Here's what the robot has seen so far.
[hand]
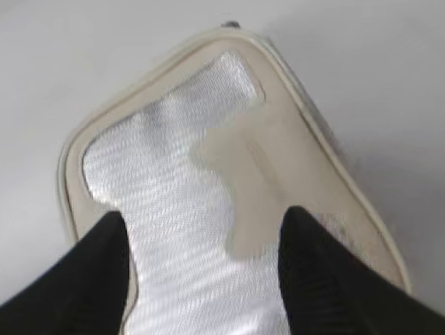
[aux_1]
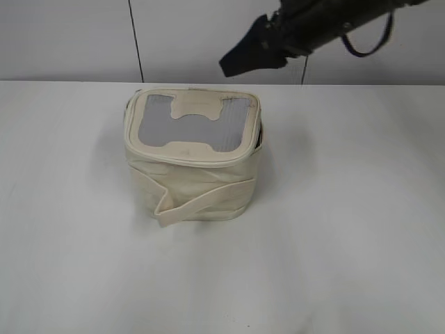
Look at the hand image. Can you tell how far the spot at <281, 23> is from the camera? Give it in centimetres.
44.8
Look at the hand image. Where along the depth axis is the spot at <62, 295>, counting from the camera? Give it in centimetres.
7.8
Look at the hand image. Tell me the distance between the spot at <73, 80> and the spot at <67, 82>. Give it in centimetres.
1.0
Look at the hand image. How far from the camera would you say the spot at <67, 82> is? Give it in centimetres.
50.3
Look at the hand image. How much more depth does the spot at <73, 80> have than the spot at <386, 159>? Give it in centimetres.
12.6
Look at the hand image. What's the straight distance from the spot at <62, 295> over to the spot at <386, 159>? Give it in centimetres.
34.1
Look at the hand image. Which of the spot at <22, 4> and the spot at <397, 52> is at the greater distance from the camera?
spot at <22, 4>
